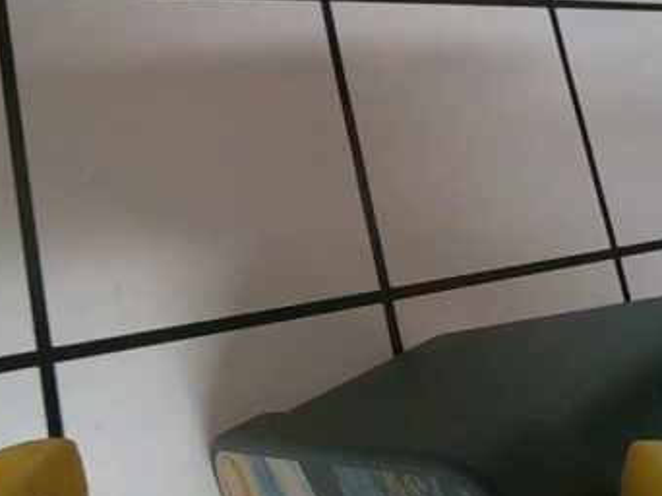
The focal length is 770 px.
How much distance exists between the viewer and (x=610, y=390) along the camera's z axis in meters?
0.11

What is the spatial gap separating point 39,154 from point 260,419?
90mm

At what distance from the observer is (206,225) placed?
217 mm

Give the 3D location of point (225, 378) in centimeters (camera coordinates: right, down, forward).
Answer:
(-2.9, 3.5, 21.2)

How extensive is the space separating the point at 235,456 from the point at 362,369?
62 mm

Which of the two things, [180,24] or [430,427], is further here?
[180,24]

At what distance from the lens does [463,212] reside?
257mm

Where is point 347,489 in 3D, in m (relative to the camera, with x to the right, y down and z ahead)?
(0.003, 0.037, 0.120)

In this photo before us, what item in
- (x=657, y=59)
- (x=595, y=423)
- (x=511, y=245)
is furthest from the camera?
(x=657, y=59)

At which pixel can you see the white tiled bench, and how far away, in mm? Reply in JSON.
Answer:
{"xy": [169, 121], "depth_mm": 218}

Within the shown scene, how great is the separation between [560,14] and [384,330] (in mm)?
151

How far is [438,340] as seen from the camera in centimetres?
22.7

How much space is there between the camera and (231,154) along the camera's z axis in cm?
22.4

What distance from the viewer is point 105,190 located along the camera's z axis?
0.21m

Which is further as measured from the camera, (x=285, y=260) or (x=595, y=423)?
(x=285, y=260)

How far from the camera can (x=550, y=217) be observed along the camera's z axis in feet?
0.90

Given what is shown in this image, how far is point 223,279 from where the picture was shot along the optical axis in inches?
8.51

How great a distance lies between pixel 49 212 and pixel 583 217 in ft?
0.60
